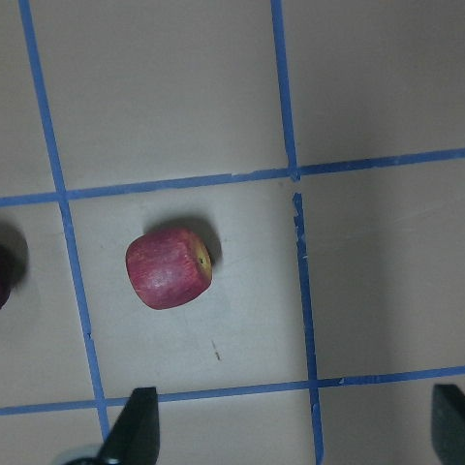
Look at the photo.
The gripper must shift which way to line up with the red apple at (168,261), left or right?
Left.

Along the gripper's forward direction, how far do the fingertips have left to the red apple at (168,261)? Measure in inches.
9.8 inches.

